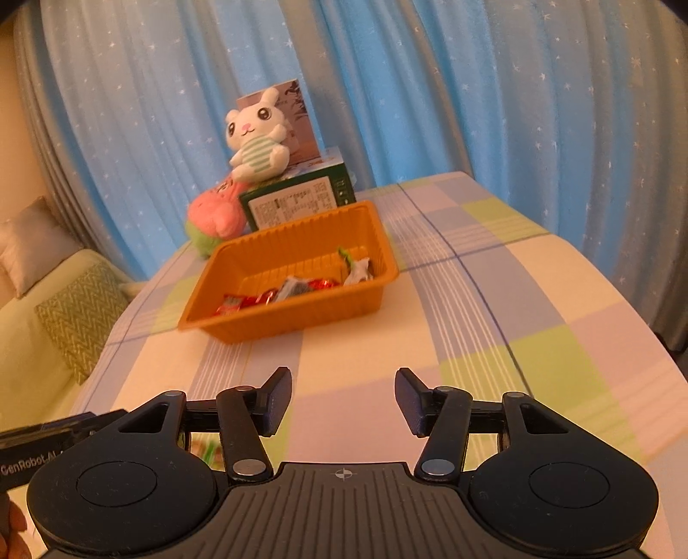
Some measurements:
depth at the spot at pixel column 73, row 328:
920 millimeters
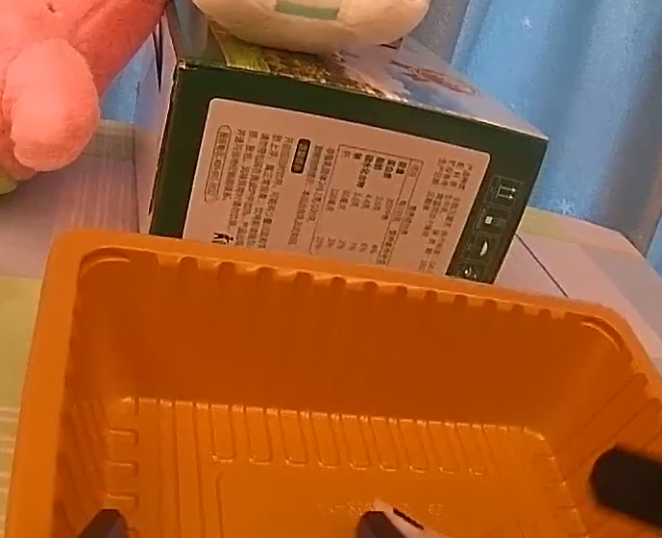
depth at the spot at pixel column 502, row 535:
292 millimeters
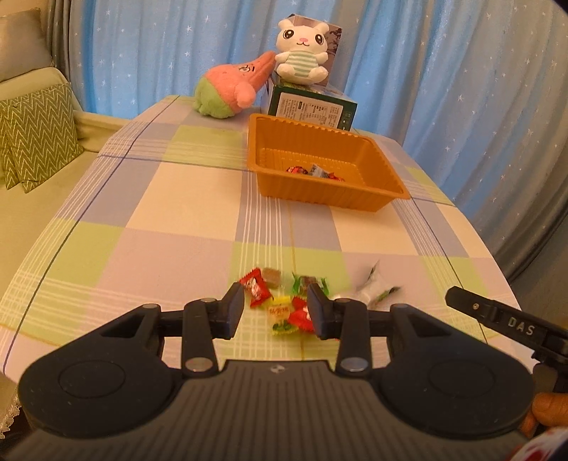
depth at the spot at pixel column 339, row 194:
410 millimeters
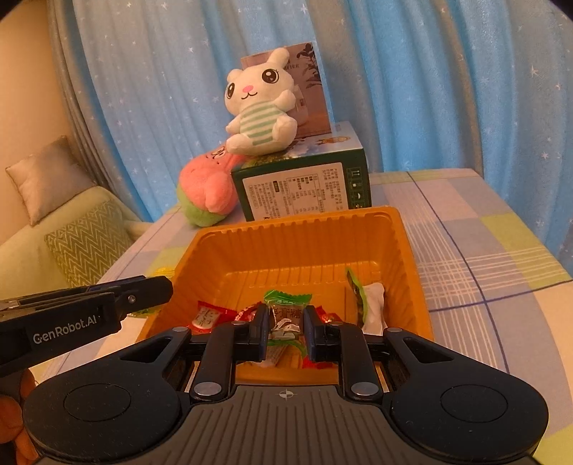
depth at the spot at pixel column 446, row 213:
390 millimeters
